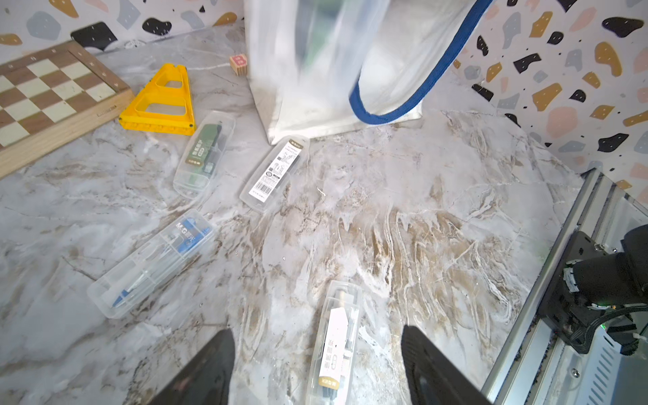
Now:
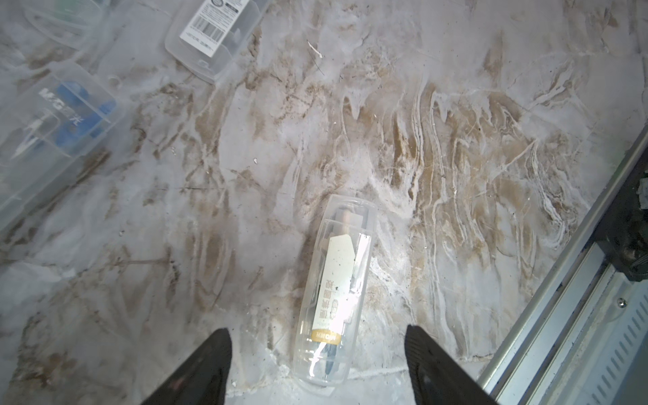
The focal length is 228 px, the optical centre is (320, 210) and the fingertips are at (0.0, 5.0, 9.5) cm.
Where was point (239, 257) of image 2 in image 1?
[270, 323]
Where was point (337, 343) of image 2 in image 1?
[337, 389]
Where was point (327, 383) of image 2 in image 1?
out of view
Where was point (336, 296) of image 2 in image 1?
[336, 352]
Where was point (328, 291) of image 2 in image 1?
[330, 347]
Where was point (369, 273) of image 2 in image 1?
[359, 338]
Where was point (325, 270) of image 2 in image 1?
[328, 332]
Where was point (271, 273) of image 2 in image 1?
[291, 336]
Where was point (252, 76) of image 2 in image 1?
[284, 208]
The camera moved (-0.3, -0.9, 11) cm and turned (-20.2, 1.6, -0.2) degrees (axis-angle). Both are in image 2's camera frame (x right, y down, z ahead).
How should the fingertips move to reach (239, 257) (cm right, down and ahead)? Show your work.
Same point in image 1: (270, 323)
Lens distortion: small
Corrected for the turn = (270, 323) rotated by (20.2, -1.6, 0.2) degrees = (268, 235)
Shift in x = 268 − 239 = 29 px
Pixels from centre = 268 − 320 = -52 px
Depth = (focal length × move right − pixels from centre × move ahead) ÷ shift = (228 × (-0.3) − (-52) × 11) ÷ 29 = (-68.4 − (-572)) ÷ 29 = 503.6 ÷ 29 = 17.4 cm
Right of the camera ≈ -6.2 cm
Down from the camera ≈ 3.4 cm
From the fingertips = (right, down, depth) − fingertips = (-6.2, 3.4, 17.4) − (0.0, 5.0, 9.5) = (-6.2, -1.6, 7.9) cm
Would closing now pinch that exact spot? no
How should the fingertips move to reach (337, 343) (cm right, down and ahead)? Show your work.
Same point in image 1: (337, 389)
Lens distortion: small, but non-square pixels can throw off triangulation
Estimated depth ≈ 15.9 cm
Right of the camera ≈ 1.2 cm
Down from the camera ≈ 8.7 cm
From the fingertips = (right, down, depth) − fingertips = (1.2, 8.7, 15.9) − (0.0, 5.0, 9.5) = (1.2, 3.7, 6.4) cm
Would closing now pinch that exact spot? no
